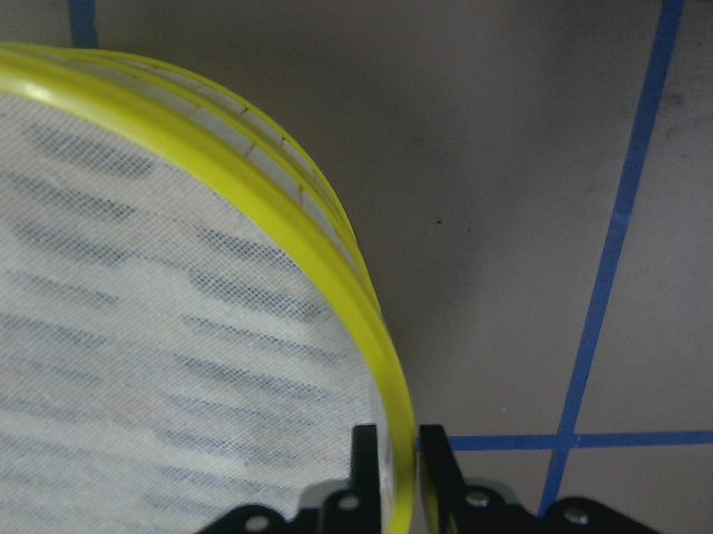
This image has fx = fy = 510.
[request] Given the spot at pixel column 236, row 481 and the spot at pixel column 643, row 106, return the one farther from the camera.
[reply] spot at pixel column 643, row 106
[request] Please compare the spot at pixel column 10, row 488 and the spot at pixel column 487, row 246 and say which is nearer to the camera.
[reply] spot at pixel column 10, row 488
[request] The spot at pixel column 199, row 161 and the spot at pixel column 412, row 342: which one is nearer to the camera?
[reply] spot at pixel column 199, row 161
